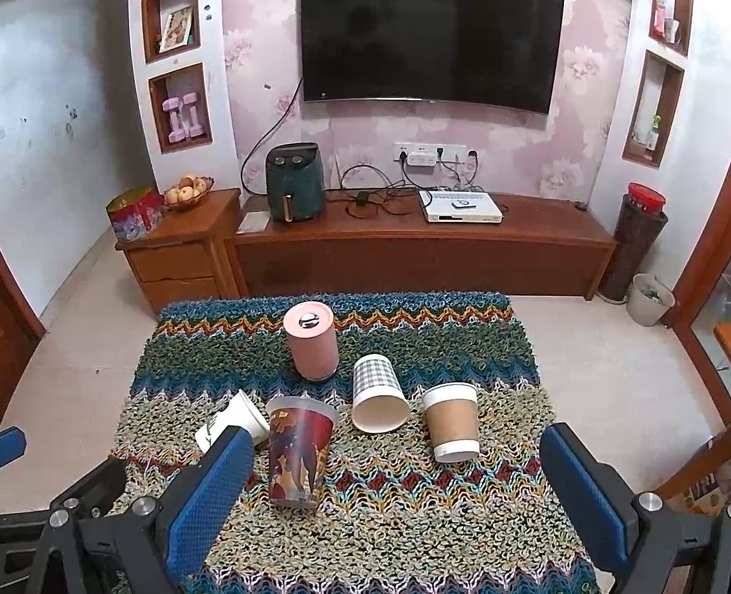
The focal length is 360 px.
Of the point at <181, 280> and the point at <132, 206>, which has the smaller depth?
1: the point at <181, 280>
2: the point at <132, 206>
2
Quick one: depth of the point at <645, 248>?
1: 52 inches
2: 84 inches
1
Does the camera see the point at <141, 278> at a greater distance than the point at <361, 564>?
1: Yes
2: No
1
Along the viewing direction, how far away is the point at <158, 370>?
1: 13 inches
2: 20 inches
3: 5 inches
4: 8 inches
2
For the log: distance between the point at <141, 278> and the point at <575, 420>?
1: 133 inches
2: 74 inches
2
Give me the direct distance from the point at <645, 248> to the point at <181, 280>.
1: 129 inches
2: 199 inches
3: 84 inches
3
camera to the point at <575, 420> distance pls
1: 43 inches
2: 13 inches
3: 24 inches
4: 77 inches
1
